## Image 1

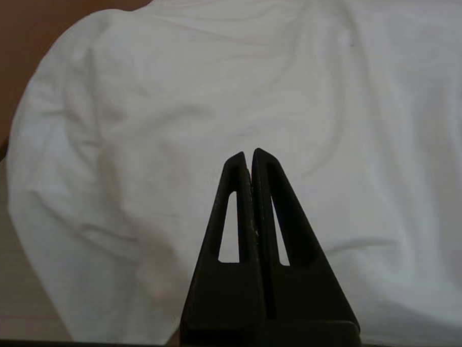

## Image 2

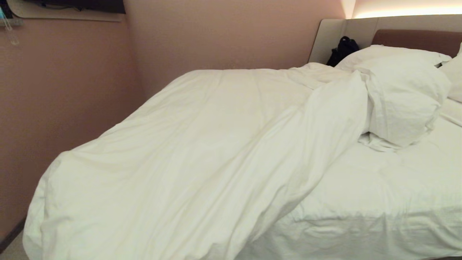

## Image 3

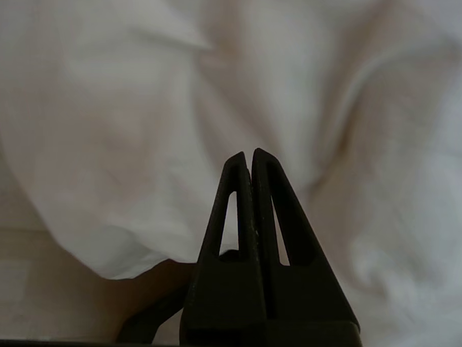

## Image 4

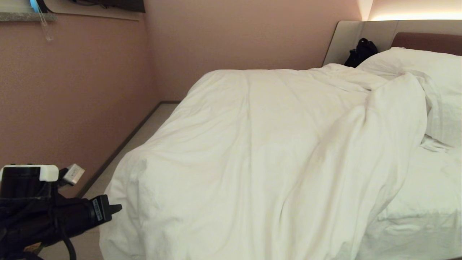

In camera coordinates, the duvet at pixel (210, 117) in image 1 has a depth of 10.3 inches.
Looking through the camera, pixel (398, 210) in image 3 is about 5.0 inches away.
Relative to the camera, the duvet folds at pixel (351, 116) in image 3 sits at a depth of 5.0 inches.
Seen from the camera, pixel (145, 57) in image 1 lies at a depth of 11.9 inches.
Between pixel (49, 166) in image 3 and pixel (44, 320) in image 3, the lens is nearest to pixel (49, 166) in image 3.
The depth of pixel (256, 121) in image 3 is 5.3 inches.
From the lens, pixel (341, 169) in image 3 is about 5.3 inches away.
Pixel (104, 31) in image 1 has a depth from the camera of 12.9 inches.
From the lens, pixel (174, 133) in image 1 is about 10.3 inches away.
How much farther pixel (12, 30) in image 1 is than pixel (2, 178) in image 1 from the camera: 7.0 inches.
